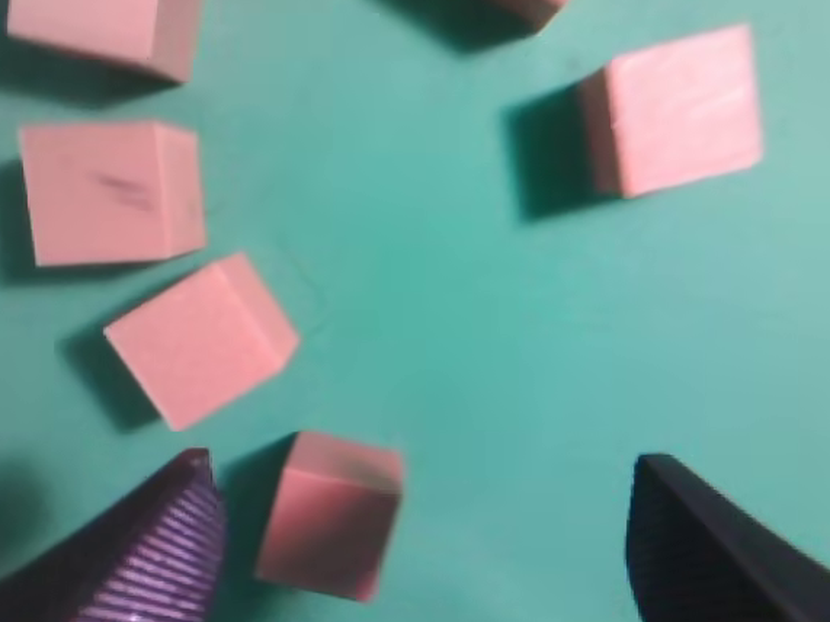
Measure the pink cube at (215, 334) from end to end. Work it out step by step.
Actual size ≈ 3.8 cm
Opposite edges: (139, 381), (273, 300)
Size in the image = √((273 − 139)² + (381 − 300)²) = 157 px
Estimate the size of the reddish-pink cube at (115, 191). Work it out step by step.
Actual size ≈ 3.9 cm
Opposite edges: (27, 196), (201, 188)
Size in the image = √((201 − 27)² + (196 − 188)²) = 174 px
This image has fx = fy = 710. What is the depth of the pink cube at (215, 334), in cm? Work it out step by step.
Distance from the camera = focal length × actual size ÷ size in the image = 710 × 3.8 ÷ 157 = 17.2 cm
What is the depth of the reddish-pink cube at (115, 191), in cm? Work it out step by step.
Distance from the camera = focal length × actual size ÷ size in the image = 710 × 3.9 ÷ 174 = 15.9 cm
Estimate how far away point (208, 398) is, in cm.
16.8
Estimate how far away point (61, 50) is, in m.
0.157
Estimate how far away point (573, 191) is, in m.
0.191
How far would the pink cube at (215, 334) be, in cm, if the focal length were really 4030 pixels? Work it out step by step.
Distance from the camera = focal length × actual size ÷ size in the image = 4030 × 3.8 ÷ 157 = 97.5 cm
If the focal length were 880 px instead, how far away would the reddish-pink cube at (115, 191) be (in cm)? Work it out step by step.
Distance from the camera = focal length × actual size ÷ size in the image = 880 × 3.9 ÷ 174 = 19.7 cm
